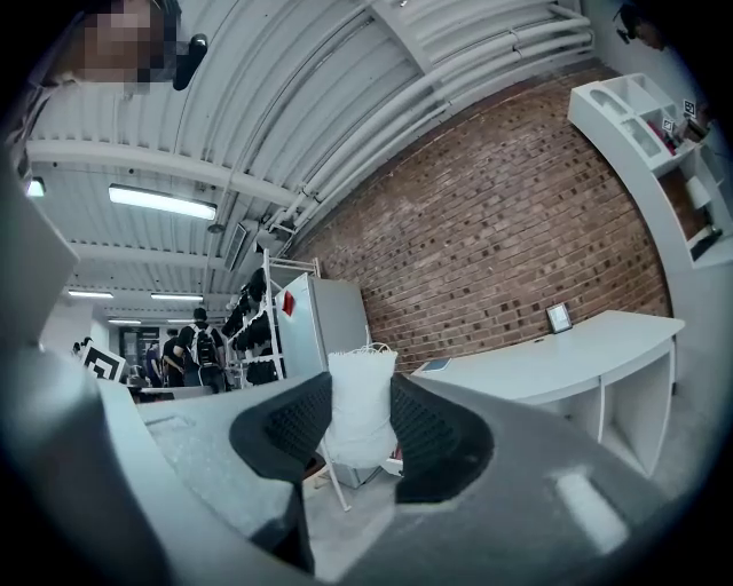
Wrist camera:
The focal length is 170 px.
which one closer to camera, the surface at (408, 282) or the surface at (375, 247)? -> surface at (408, 282)
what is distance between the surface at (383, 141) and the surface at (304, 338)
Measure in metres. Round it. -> 1.7
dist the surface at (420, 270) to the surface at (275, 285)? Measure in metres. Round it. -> 1.2
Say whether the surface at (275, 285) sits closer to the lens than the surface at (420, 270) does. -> nope
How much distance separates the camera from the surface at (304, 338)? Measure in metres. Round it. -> 1.1
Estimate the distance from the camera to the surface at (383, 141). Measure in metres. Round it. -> 1.2
